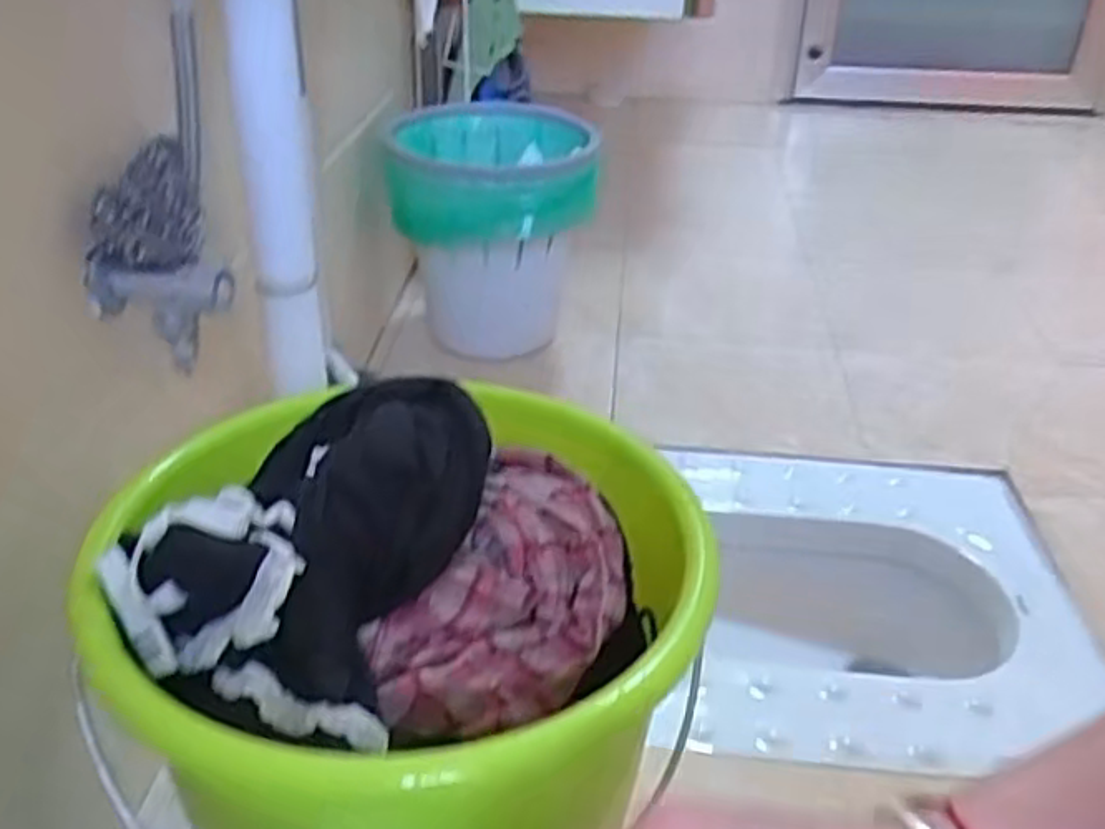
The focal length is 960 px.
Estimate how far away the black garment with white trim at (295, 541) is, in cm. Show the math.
Opposite edges: (100, 558), (452, 558)
True size ≈ 18.4 cm
Size in the image = 452 − 100 = 352 px
Depth = focal length × true size / size in the image = 960 × 18.4 / 352 = 50.2 cm
